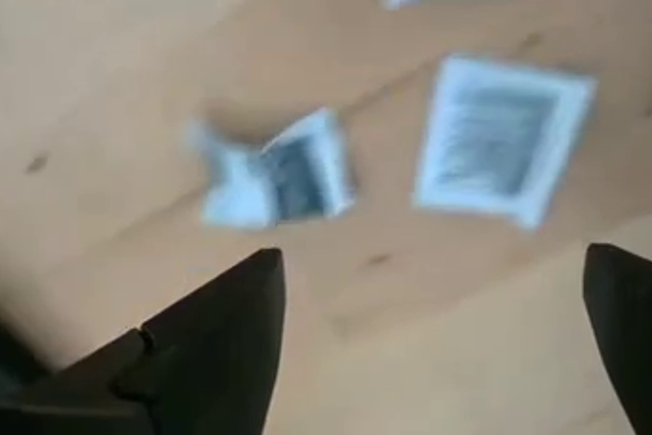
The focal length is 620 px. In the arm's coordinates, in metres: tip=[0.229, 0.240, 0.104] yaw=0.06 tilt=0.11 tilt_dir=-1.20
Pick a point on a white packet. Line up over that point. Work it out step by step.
White packet: at (510, 109)
Spot straight below the gripper: (394, 79)
Offset right in the image ≈ 0.038 m
Offset up in the image ≈ -0.010 m
Image right, in the arm's axes = (cos(yaw), sin(yaw)) = (cos(0.06), sin(0.06)) = (0.998, 0.060)
Image up, in the arm's axes = (-sin(yaw), cos(yaw)) = (-0.060, 0.998)
Move = offset right * image right + offset up * image up = 0.038 * (0.998, 0.060) + (-0.010) * (-0.060, 0.998) = (0.039, -0.008) m
Goal = tip + move = (0.229, 0.240) + (0.039, -0.008) = (0.268, 0.232) m
Length of the move = sqrt(0.039^2 + (-0.008)^2) = 0.040 m
Lined up before moving (within 0.02 m)? 0.040 >= 0.02, so no
